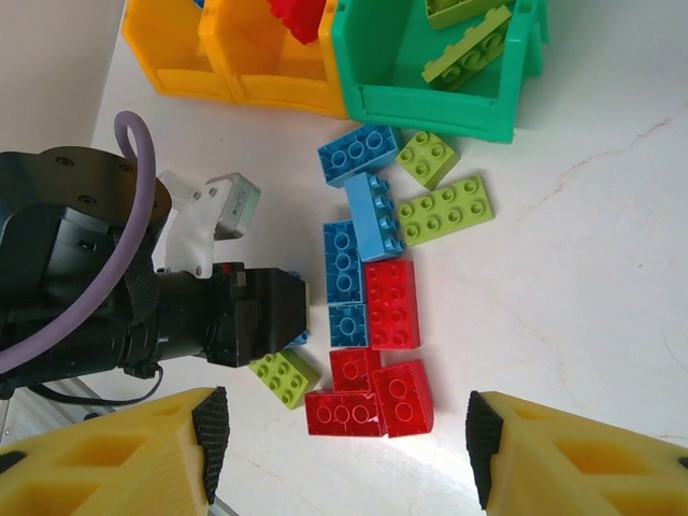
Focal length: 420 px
> To slide the light blue rectangular plastic brick at [342, 258] away from the lime green brick at [457, 206], which way do I push it, left or right, from the camera's view?
Left.
> From the camera's point of view, which way should the gripper move to get away from the lime green brick at [457, 206], right or left?
Left.
